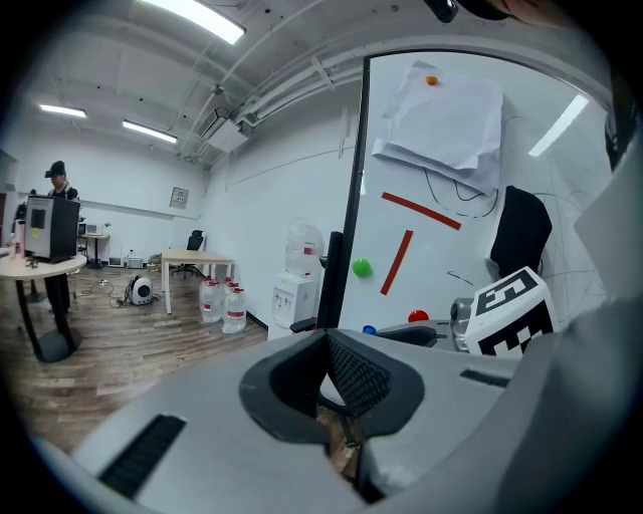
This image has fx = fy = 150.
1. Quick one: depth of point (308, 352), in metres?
0.08 metres
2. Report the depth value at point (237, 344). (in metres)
1.37 metres
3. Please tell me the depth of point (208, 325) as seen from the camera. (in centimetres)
151 centimetres
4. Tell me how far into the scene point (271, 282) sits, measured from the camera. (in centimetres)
172 centimetres
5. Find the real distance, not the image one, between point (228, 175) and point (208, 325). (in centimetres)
281 centimetres
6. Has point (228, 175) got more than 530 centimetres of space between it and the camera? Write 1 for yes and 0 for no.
0
